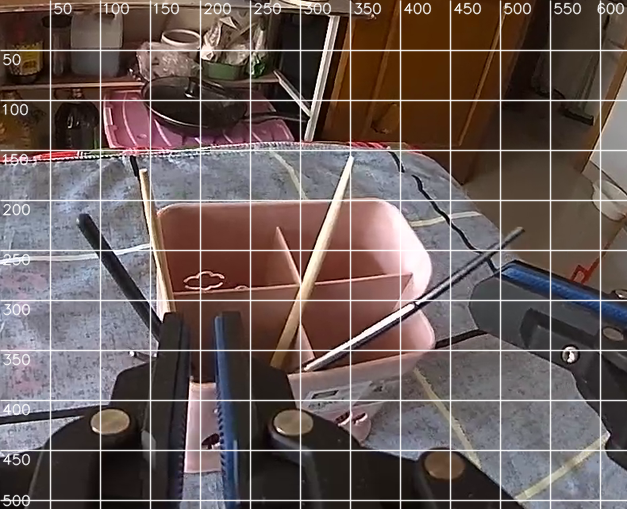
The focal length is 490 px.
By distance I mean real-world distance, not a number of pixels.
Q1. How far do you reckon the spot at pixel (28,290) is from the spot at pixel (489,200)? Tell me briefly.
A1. approx 207 cm

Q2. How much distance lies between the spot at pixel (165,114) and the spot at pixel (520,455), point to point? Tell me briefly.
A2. Looks like 118 cm.

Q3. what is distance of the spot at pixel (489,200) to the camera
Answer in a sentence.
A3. The spot at pixel (489,200) sits about 212 cm away.

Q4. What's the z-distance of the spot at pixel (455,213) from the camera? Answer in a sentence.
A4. I'd estimate 58 cm.

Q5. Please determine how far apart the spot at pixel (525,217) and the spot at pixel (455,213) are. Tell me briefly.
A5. About 172 cm.

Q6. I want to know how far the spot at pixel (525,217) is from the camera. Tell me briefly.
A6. 210 cm or so.

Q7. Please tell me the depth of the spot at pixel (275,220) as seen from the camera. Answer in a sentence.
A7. It's 29 cm away.

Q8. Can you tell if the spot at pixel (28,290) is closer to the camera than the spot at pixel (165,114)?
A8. Yes.

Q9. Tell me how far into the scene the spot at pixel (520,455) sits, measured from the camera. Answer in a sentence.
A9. It's roughly 35 cm from the lens.

